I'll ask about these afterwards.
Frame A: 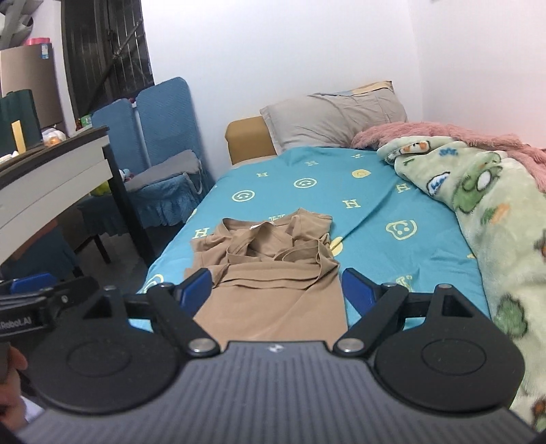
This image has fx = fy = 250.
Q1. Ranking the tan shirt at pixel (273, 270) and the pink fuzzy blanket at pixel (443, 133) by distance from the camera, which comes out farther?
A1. The pink fuzzy blanket

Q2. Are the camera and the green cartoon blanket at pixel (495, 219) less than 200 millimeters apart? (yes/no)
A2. No

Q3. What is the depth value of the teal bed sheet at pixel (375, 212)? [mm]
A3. 618 millimeters

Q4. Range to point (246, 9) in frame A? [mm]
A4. 1059 millimeters

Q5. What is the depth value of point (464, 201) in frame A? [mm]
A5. 454 millimeters

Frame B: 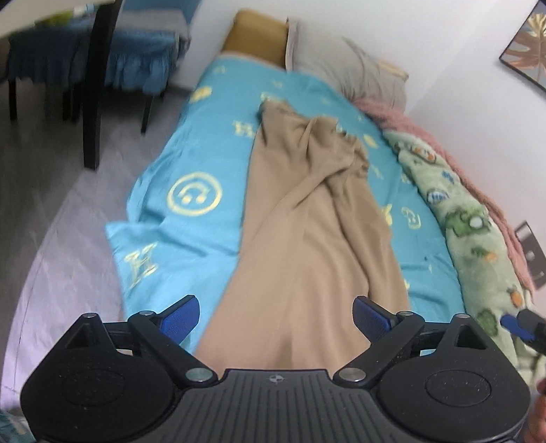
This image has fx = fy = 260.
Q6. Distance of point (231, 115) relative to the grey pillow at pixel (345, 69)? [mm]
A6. 743 millimeters

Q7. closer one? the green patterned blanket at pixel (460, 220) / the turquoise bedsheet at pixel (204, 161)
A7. The turquoise bedsheet

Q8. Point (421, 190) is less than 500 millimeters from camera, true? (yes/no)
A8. No

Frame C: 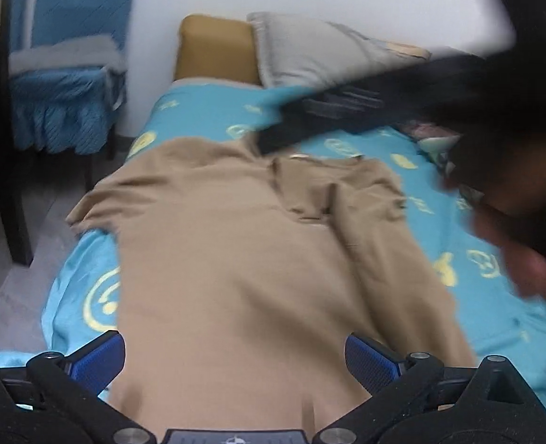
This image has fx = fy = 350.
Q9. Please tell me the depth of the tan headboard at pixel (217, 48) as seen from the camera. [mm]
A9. 995 millimeters

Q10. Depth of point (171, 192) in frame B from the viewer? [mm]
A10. 336 millimeters

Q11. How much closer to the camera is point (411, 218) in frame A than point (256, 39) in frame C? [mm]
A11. 436 millimeters

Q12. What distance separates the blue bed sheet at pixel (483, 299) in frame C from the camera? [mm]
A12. 441 millimeters

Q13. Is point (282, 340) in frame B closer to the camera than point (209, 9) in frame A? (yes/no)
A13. Yes

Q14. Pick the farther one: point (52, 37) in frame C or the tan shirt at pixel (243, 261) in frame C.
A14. Point (52, 37) in frame C

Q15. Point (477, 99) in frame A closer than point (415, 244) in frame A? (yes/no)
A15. No

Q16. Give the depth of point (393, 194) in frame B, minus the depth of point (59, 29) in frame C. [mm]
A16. -301 millimeters

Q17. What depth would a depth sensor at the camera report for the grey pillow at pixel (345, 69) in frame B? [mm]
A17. 967 millimeters

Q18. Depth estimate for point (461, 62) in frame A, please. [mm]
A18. 709 millimeters

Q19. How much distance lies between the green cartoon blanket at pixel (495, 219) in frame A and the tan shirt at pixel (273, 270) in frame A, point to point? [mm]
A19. 393 millimeters

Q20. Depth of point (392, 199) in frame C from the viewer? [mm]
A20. 495 millimeters

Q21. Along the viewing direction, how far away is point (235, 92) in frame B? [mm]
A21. 608 millimeters

